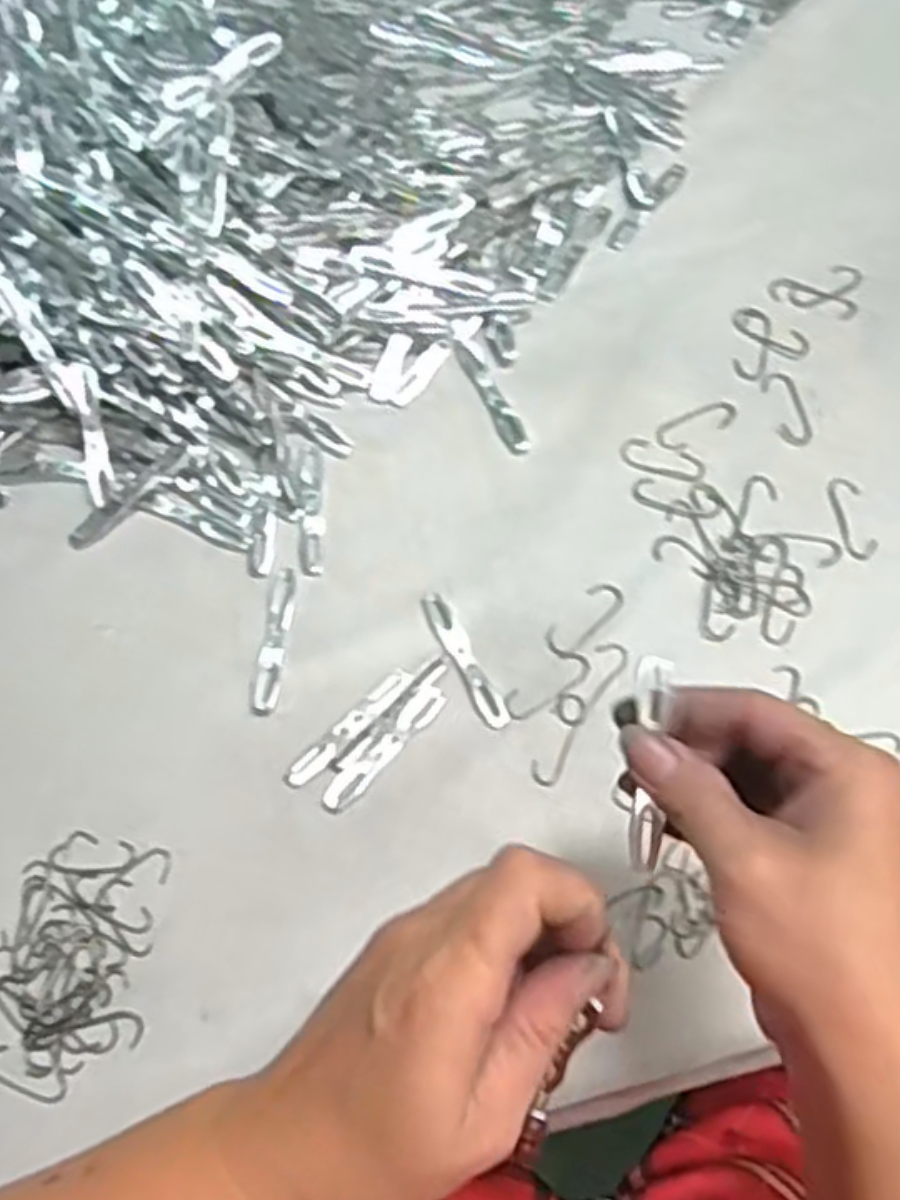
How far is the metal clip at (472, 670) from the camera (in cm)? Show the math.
Edge pixels: (428, 595), (501, 729)
Actual size: about 6.7 cm
Size in the image = sqrt((501 - 428)^2 + (729 - 595)^2) = 153 px
Focal length: about 1050 px
Depth = focal length * actual size / size in the image = 1050 * 6.7 / 153 = 46.0 cm
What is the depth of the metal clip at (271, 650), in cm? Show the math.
Edge pixels: (288, 566), (261, 715)
Actual size: about 6.7 cm
Size in the image = sqrt((288 - 261)^2 + (715 - 566)^2) = 151 px
Depth = focal length * actual size / size in the image = 1050 * 6.7 / 151 = 46.6 cm
